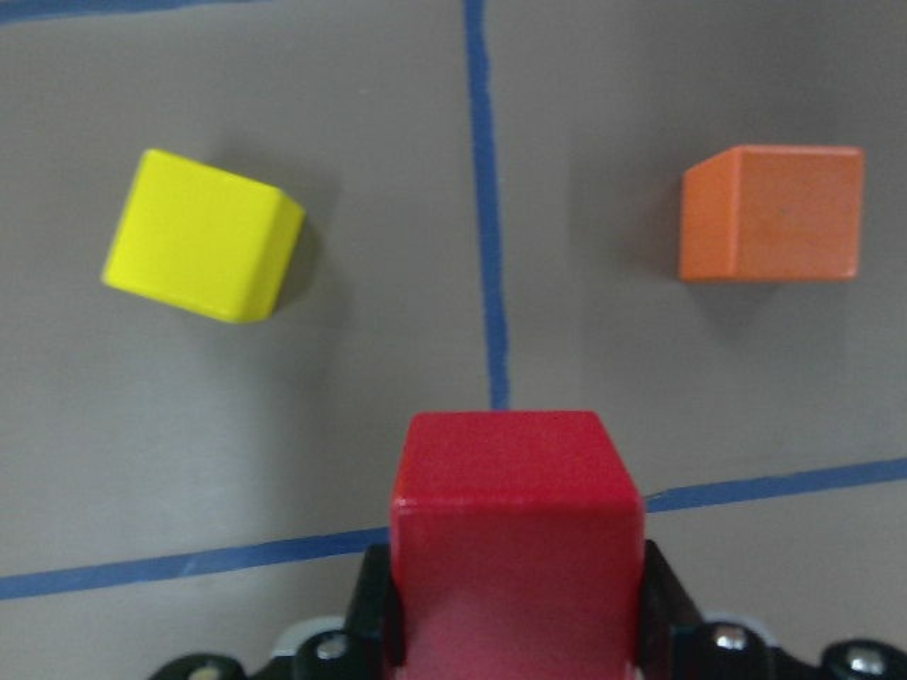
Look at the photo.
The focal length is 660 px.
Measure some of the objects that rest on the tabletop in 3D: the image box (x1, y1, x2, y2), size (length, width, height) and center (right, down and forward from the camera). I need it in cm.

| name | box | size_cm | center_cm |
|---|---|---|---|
| yellow cube | [102, 149, 305, 322] | [5.1, 4.8, 4.0] | [-8.7, -3.6, 24.0] |
| orange cube | [679, 146, 863, 282] | [4.7, 4.5, 5.1] | [11.5, -4.5, 24.6] |

